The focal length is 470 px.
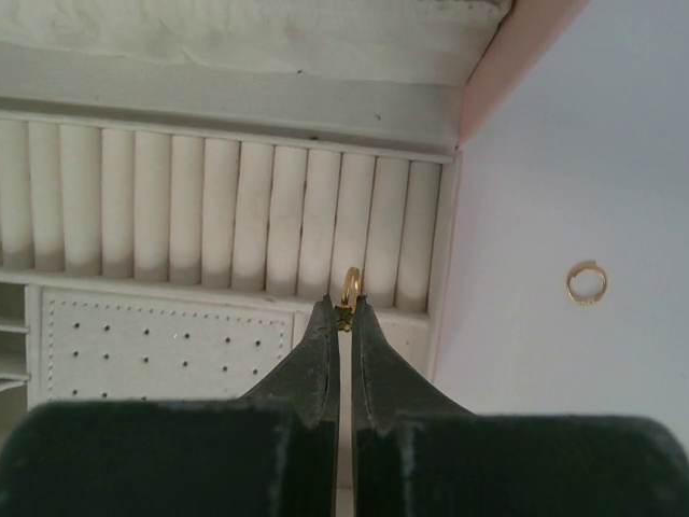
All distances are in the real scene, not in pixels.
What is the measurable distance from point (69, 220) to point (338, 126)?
0.372ft

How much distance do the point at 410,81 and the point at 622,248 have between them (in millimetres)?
166

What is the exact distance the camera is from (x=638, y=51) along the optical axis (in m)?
0.23

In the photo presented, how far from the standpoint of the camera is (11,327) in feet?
0.60

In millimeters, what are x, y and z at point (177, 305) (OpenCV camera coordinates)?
(-66, 19, 184)

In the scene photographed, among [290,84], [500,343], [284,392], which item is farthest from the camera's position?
[500,343]

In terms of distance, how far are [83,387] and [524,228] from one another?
0.22 m

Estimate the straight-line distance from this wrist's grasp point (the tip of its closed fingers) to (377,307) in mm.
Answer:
39

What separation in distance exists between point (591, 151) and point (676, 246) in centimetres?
7.1

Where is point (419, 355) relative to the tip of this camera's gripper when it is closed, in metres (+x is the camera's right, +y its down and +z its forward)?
(0.029, 0.021, 0.032)

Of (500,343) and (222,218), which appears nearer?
(222,218)

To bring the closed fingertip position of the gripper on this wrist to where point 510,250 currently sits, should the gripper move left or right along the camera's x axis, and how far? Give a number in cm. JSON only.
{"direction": "right", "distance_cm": 8.9}

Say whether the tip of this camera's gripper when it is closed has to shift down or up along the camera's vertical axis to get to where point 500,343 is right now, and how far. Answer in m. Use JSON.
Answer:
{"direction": "down", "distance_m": 0.030}

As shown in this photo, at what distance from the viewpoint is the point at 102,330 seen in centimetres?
18.6

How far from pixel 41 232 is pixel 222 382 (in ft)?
0.31

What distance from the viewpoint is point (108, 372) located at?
188mm

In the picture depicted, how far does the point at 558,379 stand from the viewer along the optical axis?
0.857 feet

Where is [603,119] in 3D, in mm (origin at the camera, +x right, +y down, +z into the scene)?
(134, -72, 237)

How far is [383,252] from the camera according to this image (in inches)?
7.23

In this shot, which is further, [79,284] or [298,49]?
[79,284]

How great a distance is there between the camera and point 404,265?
18.4cm

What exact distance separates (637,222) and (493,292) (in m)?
0.09

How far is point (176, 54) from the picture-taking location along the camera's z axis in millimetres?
146

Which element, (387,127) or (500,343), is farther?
(500,343)

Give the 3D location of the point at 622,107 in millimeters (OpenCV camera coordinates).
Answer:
(144, -78, 235)

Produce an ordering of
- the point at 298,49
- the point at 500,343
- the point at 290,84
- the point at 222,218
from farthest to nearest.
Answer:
the point at 500,343 > the point at 222,218 > the point at 290,84 > the point at 298,49

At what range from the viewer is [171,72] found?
6.42 inches
